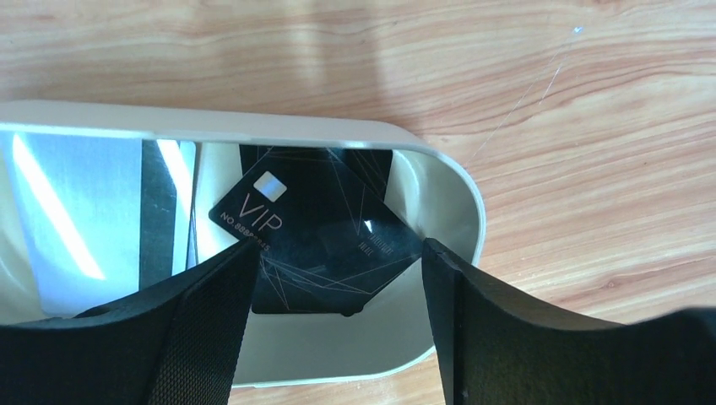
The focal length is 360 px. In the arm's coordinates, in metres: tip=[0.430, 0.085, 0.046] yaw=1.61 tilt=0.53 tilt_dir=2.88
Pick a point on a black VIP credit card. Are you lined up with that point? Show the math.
Black VIP credit card: at (315, 240)
Where the gripper would land: (336, 235)
Error right in the picture ≈ -0.009 m
Error up in the picture ≈ -0.002 m
Picture right, in the arm's axes = (cos(yaw), sin(yaw)) = (cos(1.61), sin(1.61)) = (-0.039, 0.999)
Picture up, in the arm's axes = (-sin(yaw), cos(yaw)) = (-0.999, -0.039)
Move = error right · picture right + error up · picture up = -0.009 · (-0.039, 0.999) + (-0.002) · (-0.999, -0.039) = (0.002, -0.009) m
New position = tip + move = (0.430, 0.085) + (0.002, -0.009) = (0.432, 0.076) m
Length of the move = √(0.002² + (-0.009)²) = 0.009 m
Lined up (within 0.02 m)? 0.009 < 0.02, so yes
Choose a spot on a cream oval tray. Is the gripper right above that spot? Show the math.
Cream oval tray: at (460, 198)
Where the gripper would land: (336, 235)
Error right in the picture ≈ 0.046 m
Error up in the picture ≈ 0.022 m
Picture right, in the arm's axes = (cos(yaw), sin(yaw)) = (cos(1.61), sin(1.61)) = (-0.039, 0.999)
Picture up, in the arm's axes = (-sin(yaw), cos(yaw)) = (-0.999, -0.039)
Move = error right · picture right + error up · picture up = 0.046 · (-0.039, 0.999) + 0.022 · (-0.999, -0.039) = (-0.024, 0.045) m
New position = tip + move = (0.430, 0.085) + (-0.024, 0.045) = (0.406, 0.130) m
Length of the move = √((-0.024)² + 0.045²) = 0.051 m
Lined up (within 0.02 m)? 0.051 ≥ 0.02, so no
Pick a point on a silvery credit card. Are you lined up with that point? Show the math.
Silvery credit card: at (77, 215)
Where the gripper would land: (336, 235)
Error right in the picture ≈ -0.099 m
Error up in the picture ≈ 0.017 m
Picture right, in the arm's axes = (cos(yaw), sin(yaw)) = (cos(1.61), sin(1.61)) = (-0.039, 0.999)
Picture up, in the arm's axes = (-sin(yaw), cos(yaw)) = (-0.999, -0.039)
Move = error right · picture right + error up · picture up = -0.099 · (-0.039, 0.999) + 0.017 · (-0.999, -0.039) = (-0.013, -0.100) m
New position = tip + move = (0.430, 0.085) + (-0.013, -0.100) = (0.417, -0.015) m
Length of the move = √((-0.013)² + (-0.100)²) = 0.101 m
Lined up (within 0.02 m)? 0.101 ≥ 0.02, so no
